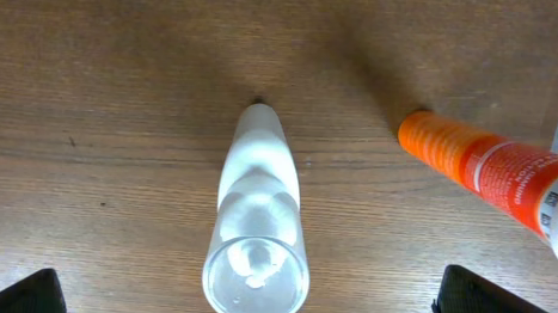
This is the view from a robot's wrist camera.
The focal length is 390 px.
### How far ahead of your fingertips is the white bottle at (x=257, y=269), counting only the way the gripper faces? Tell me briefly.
1.4 centimeters or so.

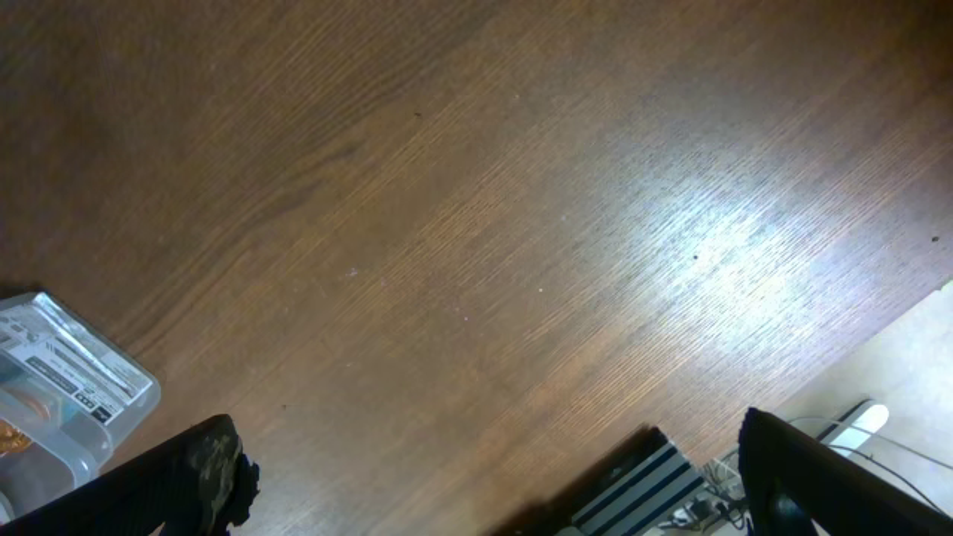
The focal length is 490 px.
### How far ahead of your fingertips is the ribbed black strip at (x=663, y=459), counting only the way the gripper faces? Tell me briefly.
22.1 centimeters or so.

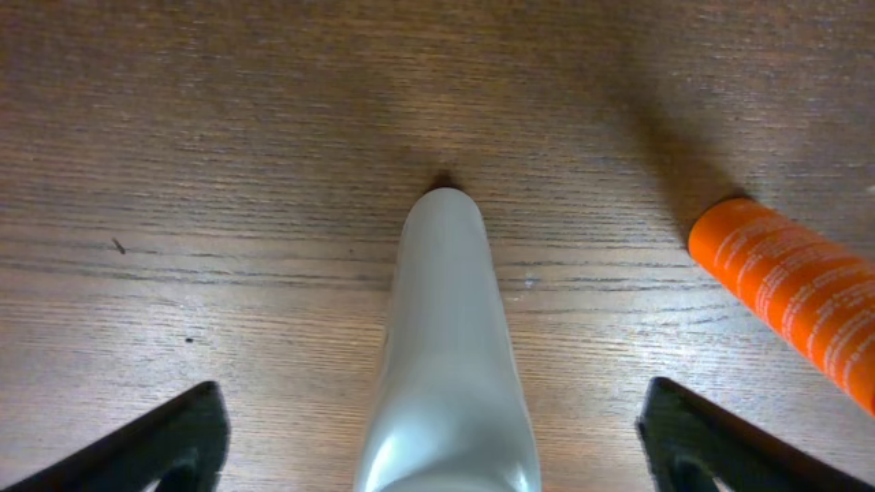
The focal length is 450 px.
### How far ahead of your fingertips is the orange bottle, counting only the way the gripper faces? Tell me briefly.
2.4 centimeters or so.

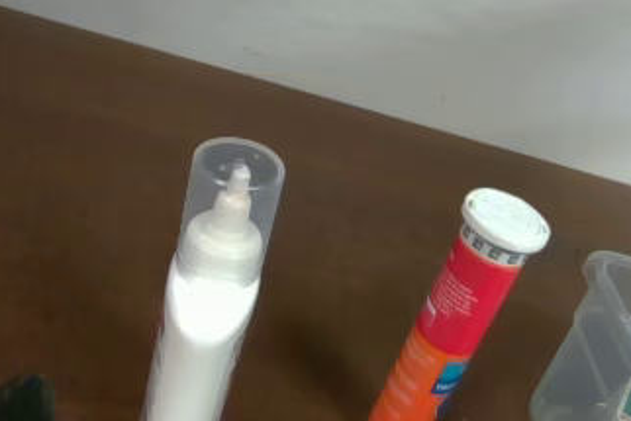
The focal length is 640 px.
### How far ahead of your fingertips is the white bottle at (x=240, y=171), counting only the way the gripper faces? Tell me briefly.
11.1 centimeters or so.

